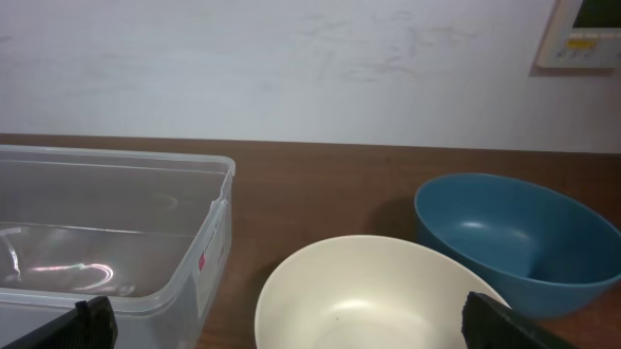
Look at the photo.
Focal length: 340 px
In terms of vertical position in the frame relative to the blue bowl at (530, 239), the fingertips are further down.
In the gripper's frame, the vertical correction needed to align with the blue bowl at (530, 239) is 0.130 m down.
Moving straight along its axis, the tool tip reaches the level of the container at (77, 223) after 0.274 m.
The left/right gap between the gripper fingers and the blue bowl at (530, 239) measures 0.269 m right.
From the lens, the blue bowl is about 0.366 m away.
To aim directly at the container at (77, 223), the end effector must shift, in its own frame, down.
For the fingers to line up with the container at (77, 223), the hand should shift 0.240 m left.
